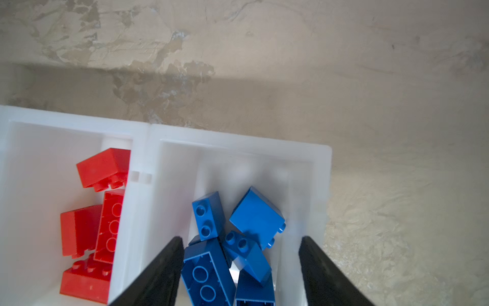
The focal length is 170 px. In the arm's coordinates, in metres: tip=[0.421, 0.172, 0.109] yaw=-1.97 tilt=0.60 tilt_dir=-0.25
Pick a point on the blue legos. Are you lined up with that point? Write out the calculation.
Blue legos: pixel (254, 220)
Where the gripper would land if lowered vertically: (249, 223)
Offset right in the picture ≈ 0.004 m
Offset up in the picture ≈ 0.003 m
Picture right, in the arm's axes = (cos(yaw), sin(yaw)) = (cos(-1.97), sin(-1.97)) = (-0.389, -0.921)
Picture up, in the arm's axes = (-sin(yaw), cos(yaw)) = (0.921, -0.389)
Move = offset right * picture right + offset up * picture up = 0.004 * (-0.389, -0.921) + 0.003 * (0.921, -0.389) = (0.001, -0.005) m
Target = tip + move = (0.421, 0.172) + (0.001, -0.005) = (0.422, 0.167) m
Distance to move = sqrt(0.001^2 + (-0.005)^2) = 0.005 m
Lined up (within 0.02 m)? 0.005 < 0.02, so yes
